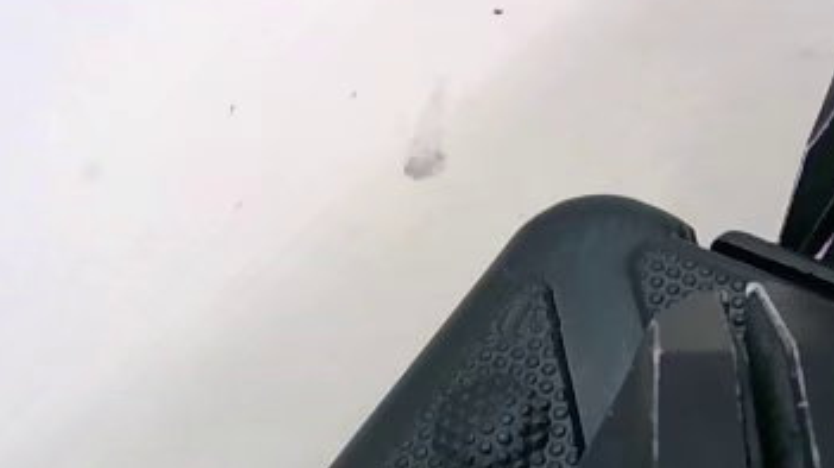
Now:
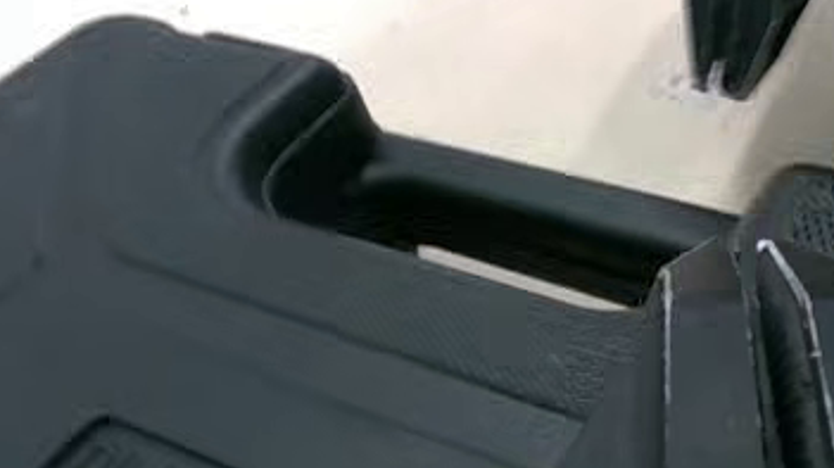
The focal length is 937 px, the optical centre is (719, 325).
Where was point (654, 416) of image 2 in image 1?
on the gripper
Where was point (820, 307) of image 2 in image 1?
on the gripper
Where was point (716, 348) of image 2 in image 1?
on the gripper
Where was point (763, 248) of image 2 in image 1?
on the gripper
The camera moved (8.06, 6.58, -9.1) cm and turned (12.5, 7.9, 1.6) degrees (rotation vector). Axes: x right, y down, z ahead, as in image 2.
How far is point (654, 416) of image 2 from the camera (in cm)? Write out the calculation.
Same point in image 1: it moves with the camera, so can't triangulate
Depth by eye ≈ 6.7 cm
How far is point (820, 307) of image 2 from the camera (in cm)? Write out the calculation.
Same point in image 1: it moves with the camera, so can't triangulate
Depth by eye ≈ 7.6 cm
